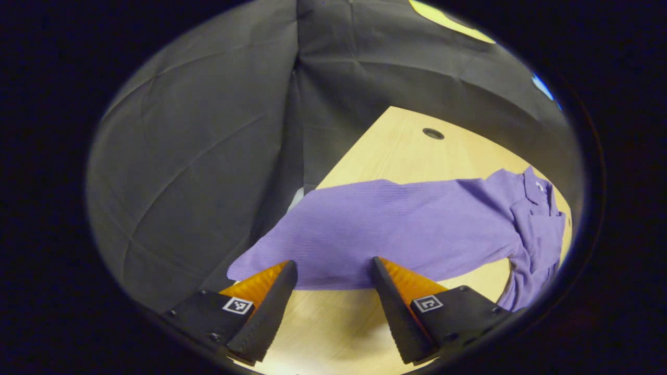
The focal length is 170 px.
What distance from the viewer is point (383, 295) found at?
0.327 ft

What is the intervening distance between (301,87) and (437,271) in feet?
2.719

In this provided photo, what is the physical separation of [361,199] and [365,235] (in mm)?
54

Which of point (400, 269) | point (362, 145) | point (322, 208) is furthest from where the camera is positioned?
point (362, 145)

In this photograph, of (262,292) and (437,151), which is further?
(437,151)

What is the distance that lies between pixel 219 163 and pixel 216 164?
0.011 m

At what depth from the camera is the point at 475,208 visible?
0.191 m

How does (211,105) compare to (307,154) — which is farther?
(307,154)

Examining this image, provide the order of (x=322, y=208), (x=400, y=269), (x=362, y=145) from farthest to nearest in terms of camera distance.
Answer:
(x=362, y=145) > (x=322, y=208) > (x=400, y=269)

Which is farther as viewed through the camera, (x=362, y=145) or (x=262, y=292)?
(x=362, y=145)

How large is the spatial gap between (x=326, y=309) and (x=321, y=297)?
0.048 ft

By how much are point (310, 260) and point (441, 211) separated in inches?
7.05

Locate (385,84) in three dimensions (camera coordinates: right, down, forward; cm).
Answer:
(18.2, -43.2, 45.8)

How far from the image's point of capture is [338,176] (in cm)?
24.3

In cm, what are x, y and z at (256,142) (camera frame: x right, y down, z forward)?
(-30.8, -21.6, 57.7)

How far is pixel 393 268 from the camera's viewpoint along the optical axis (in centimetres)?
12.0

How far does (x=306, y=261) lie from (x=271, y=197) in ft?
2.276

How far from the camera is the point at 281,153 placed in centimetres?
73.5

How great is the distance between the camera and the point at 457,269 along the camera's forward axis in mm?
130

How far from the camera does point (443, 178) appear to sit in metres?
0.241

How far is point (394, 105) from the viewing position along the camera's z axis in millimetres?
517

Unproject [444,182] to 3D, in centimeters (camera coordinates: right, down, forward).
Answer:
(17.6, -1.6, 22.4)

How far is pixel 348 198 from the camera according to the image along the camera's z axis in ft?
0.670
